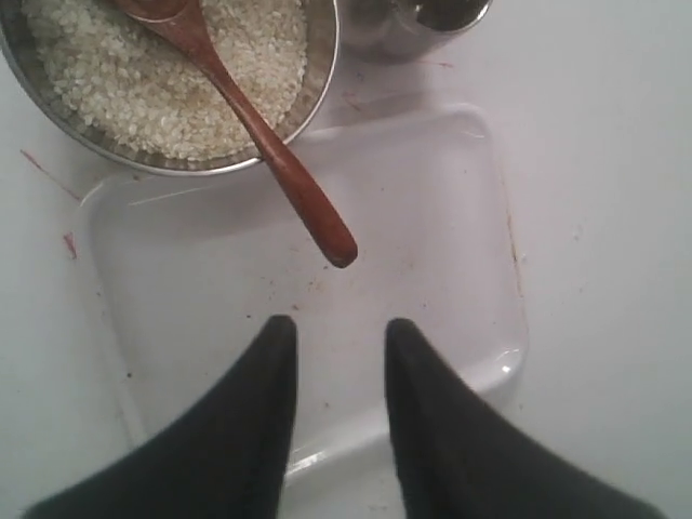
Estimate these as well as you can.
The tool-frame vertical offset from the gripper line to the steel bowl near (316, 91) comes out to 47 millimeters up.
Aiming the tool tip at the steel cup near (389, 36) without moving forward requires 27 millimeters right and 71 millimeters up.
Relative to the end effector, the white plastic tray near (443, 271) falls on the right.
The steel bowl near (316, 91) is positioned to the gripper's left.
Projected onto the approach axis, the distance from the fingertips to the steel bowl near (316, 91) comes to 164 millimeters.
For the fingertips to be even with the white plastic tray near (443, 271), the arm must advance 235 millimeters.
